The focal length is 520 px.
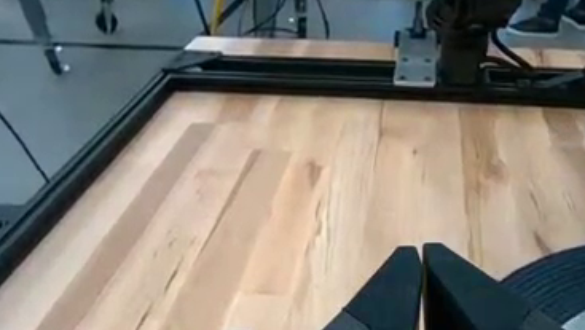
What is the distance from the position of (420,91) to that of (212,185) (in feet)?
0.91

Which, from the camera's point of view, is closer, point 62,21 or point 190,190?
point 190,190

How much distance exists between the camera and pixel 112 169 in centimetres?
55.5

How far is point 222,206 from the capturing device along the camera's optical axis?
49.0cm

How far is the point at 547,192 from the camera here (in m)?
0.46

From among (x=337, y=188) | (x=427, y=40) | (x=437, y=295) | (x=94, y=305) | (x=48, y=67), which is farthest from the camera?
(x=48, y=67)

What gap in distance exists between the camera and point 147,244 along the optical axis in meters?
0.46

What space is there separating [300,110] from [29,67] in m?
2.66

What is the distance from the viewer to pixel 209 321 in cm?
38.2

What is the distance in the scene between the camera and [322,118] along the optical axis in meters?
0.61

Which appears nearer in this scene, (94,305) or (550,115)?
(94,305)

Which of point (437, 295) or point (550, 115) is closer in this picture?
point (437, 295)

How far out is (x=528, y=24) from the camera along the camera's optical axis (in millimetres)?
2751

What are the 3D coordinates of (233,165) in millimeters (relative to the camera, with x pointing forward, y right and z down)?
(543, -58, 0)

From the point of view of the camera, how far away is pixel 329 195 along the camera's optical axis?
48.9cm

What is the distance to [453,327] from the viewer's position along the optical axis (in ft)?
0.25

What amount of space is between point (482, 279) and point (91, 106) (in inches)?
102.11

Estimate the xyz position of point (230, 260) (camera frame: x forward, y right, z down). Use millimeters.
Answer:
(431, -49, 78)

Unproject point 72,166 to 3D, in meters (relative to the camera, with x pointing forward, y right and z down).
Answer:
(0.540, -0.211, 0.002)

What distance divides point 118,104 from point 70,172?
6.741ft

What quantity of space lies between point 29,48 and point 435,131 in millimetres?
3059

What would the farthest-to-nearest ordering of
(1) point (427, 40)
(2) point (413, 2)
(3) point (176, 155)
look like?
(2) point (413, 2), (1) point (427, 40), (3) point (176, 155)

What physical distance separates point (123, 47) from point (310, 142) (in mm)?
2667
